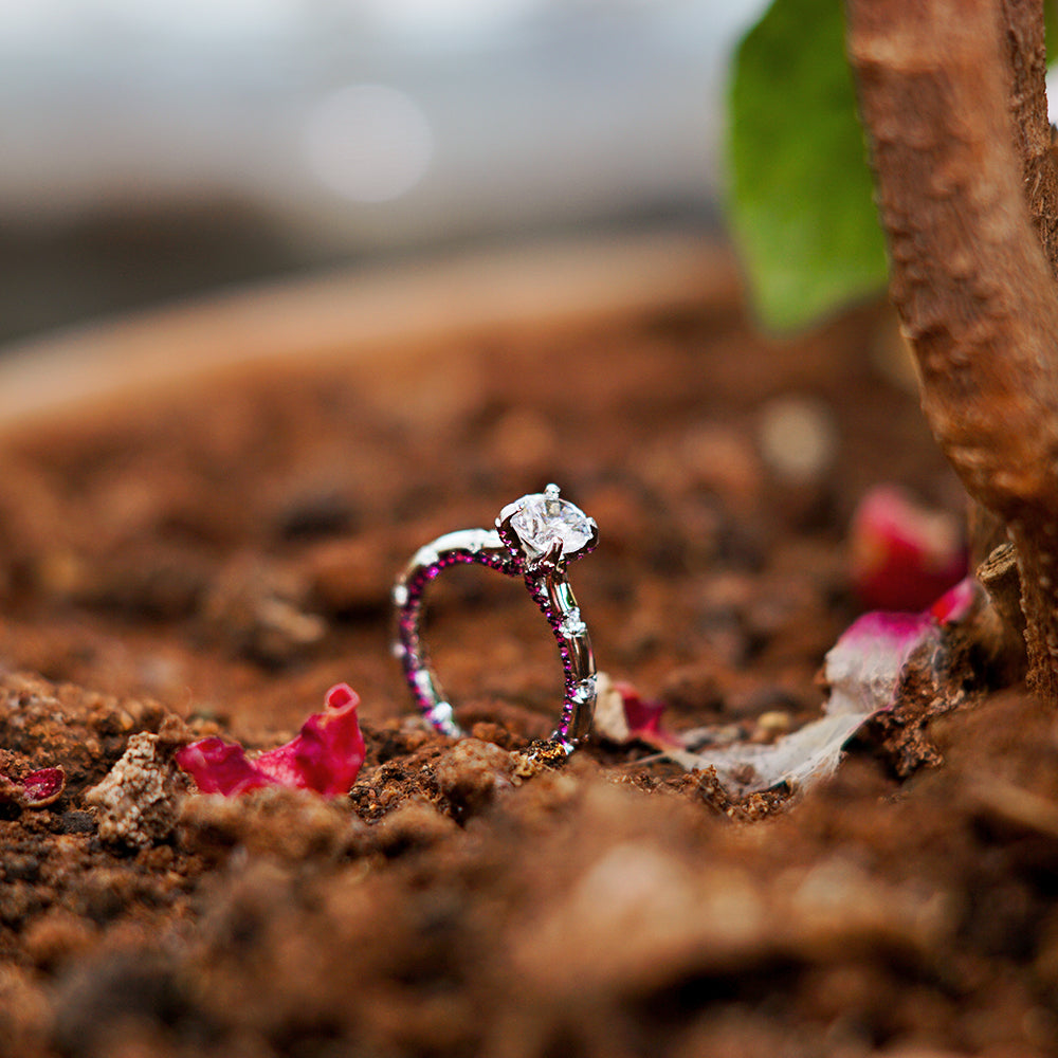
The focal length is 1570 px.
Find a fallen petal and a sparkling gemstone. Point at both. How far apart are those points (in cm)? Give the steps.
Fallen petal: pixel (849, 698), depth ~ 13.7 cm
Sparkling gemstone: pixel (548, 524), depth ~ 13.3 cm
Difference across the image ~ 3.0 cm
Depth difference = 13.7 - 13.3 = 0.4 cm
Total distance = sqrt(difference across the image**2 + depth difference**2) = sqrt(3.0**2 + 0.4**2) = 3.0 cm
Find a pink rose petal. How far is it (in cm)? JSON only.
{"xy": [290, 762], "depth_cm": 13.2}
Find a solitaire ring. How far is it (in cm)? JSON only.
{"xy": [544, 576], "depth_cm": 13.5}
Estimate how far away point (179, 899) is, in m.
0.121
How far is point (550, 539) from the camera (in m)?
0.133
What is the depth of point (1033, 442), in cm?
11.2
